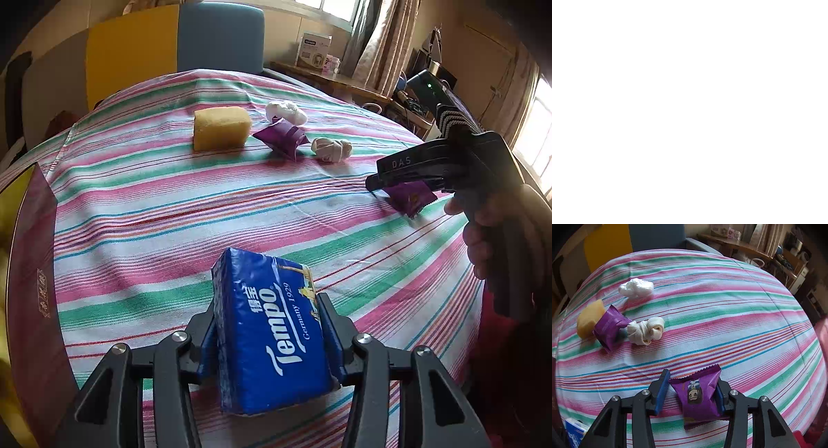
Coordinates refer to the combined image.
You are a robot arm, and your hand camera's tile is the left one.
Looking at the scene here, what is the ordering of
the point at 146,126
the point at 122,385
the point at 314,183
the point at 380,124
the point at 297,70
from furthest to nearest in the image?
the point at 297,70, the point at 380,124, the point at 146,126, the point at 314,183, the point at 122,385

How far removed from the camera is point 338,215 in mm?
187

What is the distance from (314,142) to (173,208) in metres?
0.18

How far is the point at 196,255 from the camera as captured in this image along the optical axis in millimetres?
137

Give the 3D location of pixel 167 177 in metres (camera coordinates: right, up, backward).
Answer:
(-0.101, 0.061, -0.182)

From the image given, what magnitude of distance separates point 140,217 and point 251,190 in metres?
0.10

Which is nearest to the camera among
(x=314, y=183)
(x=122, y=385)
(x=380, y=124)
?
(x=122, y=385)

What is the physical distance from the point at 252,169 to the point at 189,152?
0.08 m

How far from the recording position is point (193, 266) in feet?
0.43

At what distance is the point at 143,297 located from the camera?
109mm

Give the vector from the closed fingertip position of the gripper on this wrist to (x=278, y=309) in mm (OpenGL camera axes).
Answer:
(3, 5, 43)

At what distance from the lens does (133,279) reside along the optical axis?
0.376 ft

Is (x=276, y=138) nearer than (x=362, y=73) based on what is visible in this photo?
Yes

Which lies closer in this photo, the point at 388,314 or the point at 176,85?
the point at 388,314

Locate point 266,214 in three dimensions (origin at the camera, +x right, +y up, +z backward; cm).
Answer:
(-0.4, 2.2, -17.3)

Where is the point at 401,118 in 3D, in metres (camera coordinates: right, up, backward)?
(1.027, 0.967, -1.237)

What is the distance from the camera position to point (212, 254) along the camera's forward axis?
140 mm

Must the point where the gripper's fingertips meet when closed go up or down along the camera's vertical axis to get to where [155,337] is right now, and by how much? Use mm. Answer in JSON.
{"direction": "down", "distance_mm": 20}

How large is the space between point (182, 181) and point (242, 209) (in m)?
0.07

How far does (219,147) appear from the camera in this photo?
22.4 cm

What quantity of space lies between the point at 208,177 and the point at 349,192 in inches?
5.75

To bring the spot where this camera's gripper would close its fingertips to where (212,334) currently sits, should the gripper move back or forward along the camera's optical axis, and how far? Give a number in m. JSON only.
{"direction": "back", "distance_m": 0.047}

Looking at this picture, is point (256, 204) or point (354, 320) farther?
point (256, 204)

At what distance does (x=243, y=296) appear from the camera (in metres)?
0.08

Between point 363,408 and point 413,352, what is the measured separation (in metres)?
0.04

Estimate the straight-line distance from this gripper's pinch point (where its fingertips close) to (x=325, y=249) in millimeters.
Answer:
58

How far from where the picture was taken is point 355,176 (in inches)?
9.41
